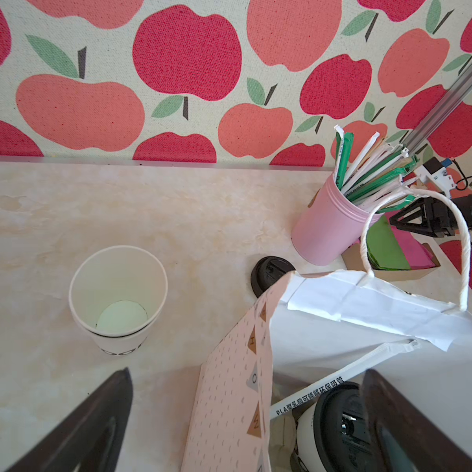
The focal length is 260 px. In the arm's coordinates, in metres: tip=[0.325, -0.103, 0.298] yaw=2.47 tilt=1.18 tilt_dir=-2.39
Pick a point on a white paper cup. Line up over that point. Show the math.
White paper cup: at (118, 284)
Going straight down, the gripper lands at: (164, 437)
Offset right in the image ≈ -0.087 m
Offset up in the image ≈ 0.137 m
Image right, in the arm's axes = (cos(yaw), sin(yaw)) = (cos(2.47), sin(2.47)) = (-0.783, 0.622)
Image up, in the arm's axes = (-sin(yaw), cos(yaw)) = (-0.622, -0.783)
Move = offset right × image right + offset up × image up = -0.087 × (-0.783, 0.622) + 0.137 × (-0.622, -0.783) = (-0.017, -0.161) m
Goal = tip + move = (0.325, -0.103) + (-0.017, -0.161) = (0.308, -0.264) m
Distance to move = √((-0.017)² + (-0.161)²) = 0.162 m
Already lined up (within 0.02 m)? 0.162 ≥ 0.02, so no
